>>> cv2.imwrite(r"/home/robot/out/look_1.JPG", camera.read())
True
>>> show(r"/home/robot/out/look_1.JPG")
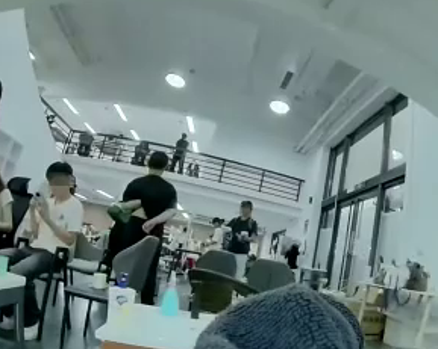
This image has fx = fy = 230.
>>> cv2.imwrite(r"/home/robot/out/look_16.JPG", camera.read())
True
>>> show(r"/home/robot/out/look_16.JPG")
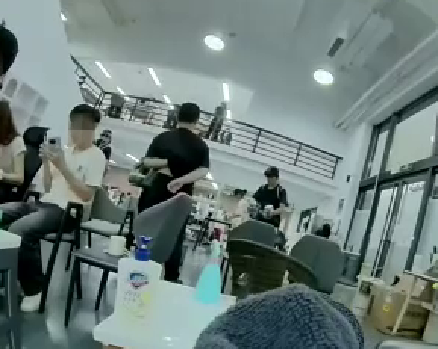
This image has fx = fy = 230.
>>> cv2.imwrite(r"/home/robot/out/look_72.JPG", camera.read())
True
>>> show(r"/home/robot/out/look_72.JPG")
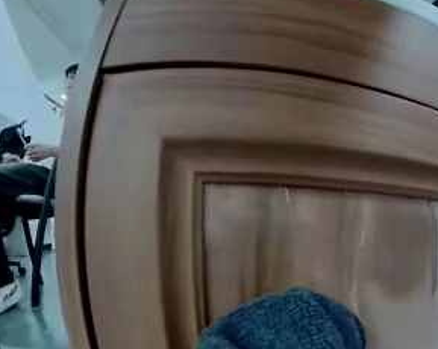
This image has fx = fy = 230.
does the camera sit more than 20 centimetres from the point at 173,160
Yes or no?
No.
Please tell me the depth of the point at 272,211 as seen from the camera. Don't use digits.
Ten centimetres.
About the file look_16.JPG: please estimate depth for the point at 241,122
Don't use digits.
Six hundred thirty-five centimetres.
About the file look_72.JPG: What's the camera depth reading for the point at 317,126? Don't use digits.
Ten centimetres.
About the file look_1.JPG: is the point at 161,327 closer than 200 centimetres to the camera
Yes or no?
Yes.
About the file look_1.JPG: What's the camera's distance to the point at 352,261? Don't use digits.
Three hundred fifty-five centimetres.
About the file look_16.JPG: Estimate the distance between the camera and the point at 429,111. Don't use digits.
Three hundred thirty-one centimetres.
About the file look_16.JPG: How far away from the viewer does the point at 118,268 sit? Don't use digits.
Forty-eight centimetres.
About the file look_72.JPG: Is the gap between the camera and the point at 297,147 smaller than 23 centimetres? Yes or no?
Yes.
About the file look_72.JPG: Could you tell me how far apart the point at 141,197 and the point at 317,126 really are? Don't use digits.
Eight centimetres.
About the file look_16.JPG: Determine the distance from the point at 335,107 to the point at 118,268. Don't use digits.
Six hundred seventy-five centimetres.
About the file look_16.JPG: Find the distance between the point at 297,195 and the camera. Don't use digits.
Five hundred eighty-seven centimetres.
